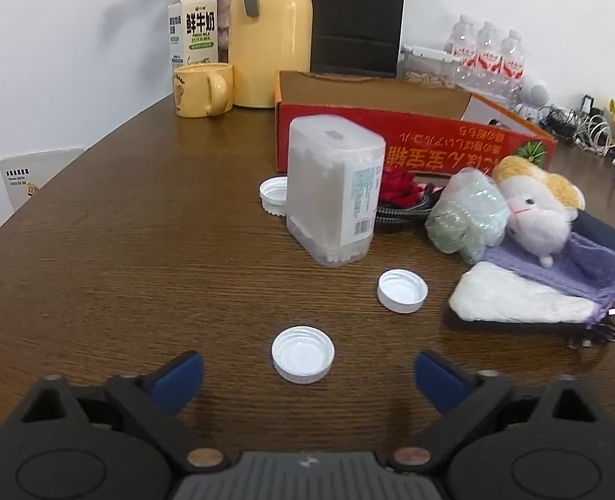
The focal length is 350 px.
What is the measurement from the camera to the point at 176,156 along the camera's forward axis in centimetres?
37.9

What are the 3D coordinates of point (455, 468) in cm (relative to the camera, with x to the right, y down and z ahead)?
(2.7, 4.0, 5.2)

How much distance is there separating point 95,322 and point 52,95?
962mm

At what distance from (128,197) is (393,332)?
0.260 meters

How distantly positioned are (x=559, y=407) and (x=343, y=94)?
519mm

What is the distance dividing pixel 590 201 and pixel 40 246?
0.646 metres

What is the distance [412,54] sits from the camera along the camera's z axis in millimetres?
581

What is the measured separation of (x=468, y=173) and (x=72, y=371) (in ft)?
0.943

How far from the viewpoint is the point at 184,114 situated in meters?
0.507

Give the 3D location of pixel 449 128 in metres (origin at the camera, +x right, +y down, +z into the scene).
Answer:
(0.141, -0.123, 0.319)

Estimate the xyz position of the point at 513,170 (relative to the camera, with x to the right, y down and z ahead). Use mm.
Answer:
(180, -72, 269)

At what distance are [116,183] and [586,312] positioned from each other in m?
0.415

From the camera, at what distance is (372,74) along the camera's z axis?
24.73 inches

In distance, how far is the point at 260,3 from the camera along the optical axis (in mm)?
439

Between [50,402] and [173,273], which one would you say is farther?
[173,273]

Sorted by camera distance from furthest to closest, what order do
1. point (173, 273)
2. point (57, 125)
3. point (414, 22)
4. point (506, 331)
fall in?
point (57, 125) > point (414, 22) > point (173, 273) > point (506, 331)

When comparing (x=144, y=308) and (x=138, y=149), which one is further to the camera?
(x=138, y=149)

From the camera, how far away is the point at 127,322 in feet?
0.604

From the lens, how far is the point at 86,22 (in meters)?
0.637

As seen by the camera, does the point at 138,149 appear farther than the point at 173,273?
Yes

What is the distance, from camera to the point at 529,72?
2.194ft

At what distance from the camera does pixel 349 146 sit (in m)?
0.192

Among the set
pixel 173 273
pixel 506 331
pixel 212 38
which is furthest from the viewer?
pixel 212 38
